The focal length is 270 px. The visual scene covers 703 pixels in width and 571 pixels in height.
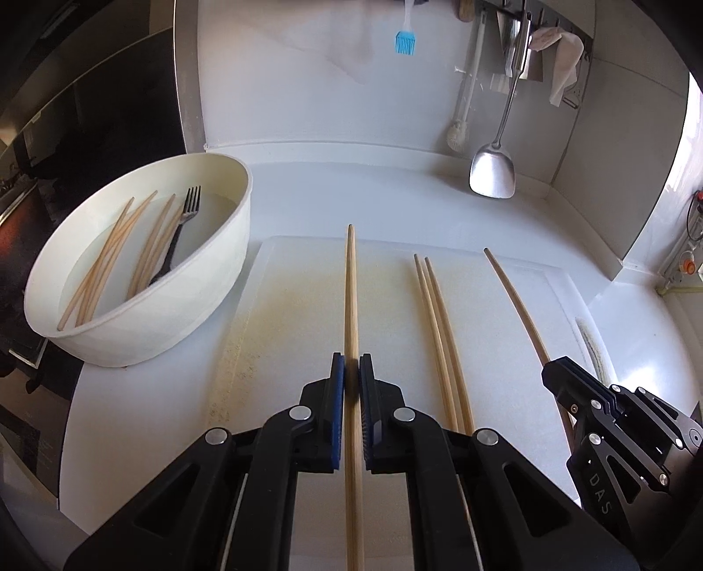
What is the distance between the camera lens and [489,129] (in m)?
0.393

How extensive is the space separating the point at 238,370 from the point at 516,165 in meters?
0.606

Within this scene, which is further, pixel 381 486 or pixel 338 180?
pixel 338 180

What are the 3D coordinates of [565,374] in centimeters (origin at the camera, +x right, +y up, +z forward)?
(12.4, -4.6, 11.4)

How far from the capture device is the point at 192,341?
195 mm

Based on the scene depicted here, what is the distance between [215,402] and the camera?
15.8 centimetres

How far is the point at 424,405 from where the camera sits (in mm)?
169

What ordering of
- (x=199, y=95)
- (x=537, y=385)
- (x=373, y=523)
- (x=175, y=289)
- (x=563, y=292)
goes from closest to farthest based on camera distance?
(x=373, y=523), (x=175, y=289), (x=537, y=385), (x=563, y=292), (x=199, y=95)

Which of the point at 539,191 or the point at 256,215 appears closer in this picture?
the point at 256,215

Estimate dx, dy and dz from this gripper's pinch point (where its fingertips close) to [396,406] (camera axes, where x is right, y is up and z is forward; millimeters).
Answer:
(15, -2, -48)

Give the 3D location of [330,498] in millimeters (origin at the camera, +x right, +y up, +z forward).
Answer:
(-12, -121, 125)

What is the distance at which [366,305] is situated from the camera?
22.3 centimetres

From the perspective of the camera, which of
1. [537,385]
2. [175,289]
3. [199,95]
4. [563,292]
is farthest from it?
[199,95]

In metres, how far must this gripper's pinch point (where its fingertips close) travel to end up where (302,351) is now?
0.071

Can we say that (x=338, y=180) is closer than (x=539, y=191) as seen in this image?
Yes

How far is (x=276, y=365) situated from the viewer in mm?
182

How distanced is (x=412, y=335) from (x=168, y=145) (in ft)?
1.524

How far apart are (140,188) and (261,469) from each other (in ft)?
1.341

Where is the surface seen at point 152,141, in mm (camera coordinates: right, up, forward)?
(-338, 258, 308)

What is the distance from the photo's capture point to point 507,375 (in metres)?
0.185

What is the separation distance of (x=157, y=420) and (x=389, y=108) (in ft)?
1.713

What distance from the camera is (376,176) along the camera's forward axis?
0.417 metres

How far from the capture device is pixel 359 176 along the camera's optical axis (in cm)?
41.2

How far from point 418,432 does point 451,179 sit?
0.494 meters

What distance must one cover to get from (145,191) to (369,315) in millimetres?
360

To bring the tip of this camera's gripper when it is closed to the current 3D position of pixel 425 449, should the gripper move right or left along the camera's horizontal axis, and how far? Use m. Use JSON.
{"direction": "right", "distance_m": 0.019}

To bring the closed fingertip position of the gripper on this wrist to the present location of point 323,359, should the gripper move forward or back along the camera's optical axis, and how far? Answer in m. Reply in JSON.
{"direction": "forward", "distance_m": 0.058}
